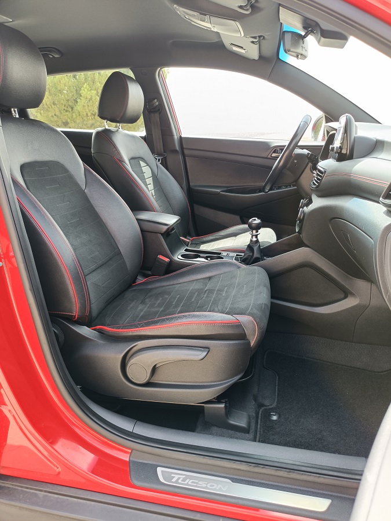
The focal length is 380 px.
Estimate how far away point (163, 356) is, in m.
0.820
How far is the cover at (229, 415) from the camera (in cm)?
94.2
